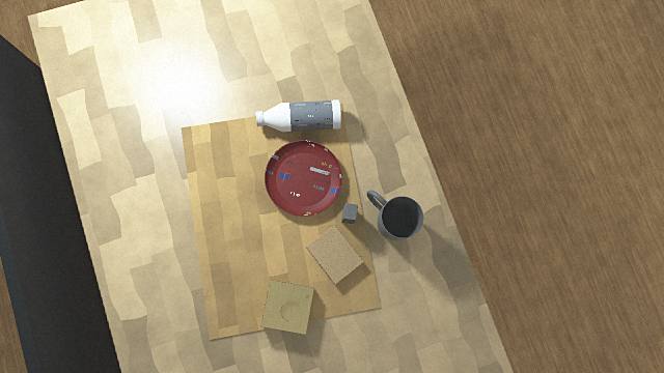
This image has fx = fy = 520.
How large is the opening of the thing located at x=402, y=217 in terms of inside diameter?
Approximately 7.5 centimeters.

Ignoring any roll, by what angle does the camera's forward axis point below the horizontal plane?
Approximately 79°.

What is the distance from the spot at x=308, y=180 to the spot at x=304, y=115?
Approximately 12.9 centimeters.

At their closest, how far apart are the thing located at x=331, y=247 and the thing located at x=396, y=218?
Approximately 6.0 centimeters.

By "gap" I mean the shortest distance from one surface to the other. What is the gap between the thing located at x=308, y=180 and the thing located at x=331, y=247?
Approximately 3.4 centimeters.

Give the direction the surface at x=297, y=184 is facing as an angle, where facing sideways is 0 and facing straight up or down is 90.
Approximately 90°.

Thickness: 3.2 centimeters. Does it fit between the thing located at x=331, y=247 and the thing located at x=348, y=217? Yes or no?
No.

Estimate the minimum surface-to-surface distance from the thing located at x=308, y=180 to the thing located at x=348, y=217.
Approximately 2.0 centimeters.

